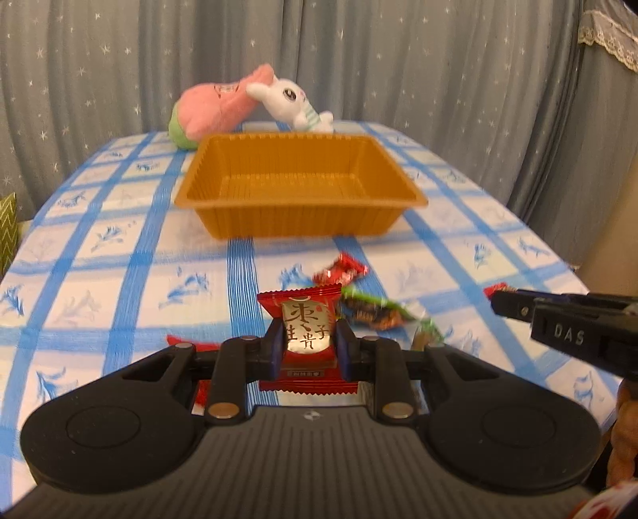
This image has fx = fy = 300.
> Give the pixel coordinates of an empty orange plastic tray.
(299,184)
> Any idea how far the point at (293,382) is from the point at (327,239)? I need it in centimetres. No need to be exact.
23 cm
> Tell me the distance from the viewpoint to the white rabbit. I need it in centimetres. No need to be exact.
52 cm
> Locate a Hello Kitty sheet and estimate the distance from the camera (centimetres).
can't see any Hello Kitty sheet
